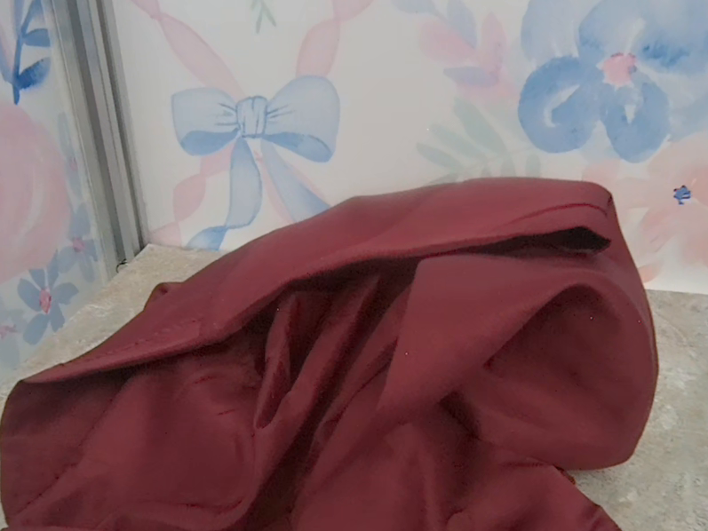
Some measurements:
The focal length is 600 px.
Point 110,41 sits 48.2 centimeters from the camera.
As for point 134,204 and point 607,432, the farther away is point 134,204.
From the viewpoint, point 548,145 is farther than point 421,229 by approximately 22.2 centimeters.
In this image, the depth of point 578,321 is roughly 23.0 centimeters.
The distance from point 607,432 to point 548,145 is 25.8 centimeters.
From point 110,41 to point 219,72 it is 8.8 centimeters.
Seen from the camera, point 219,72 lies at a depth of 48.8 centimeters.
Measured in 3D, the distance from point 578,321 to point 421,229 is 6.8 centimeters.
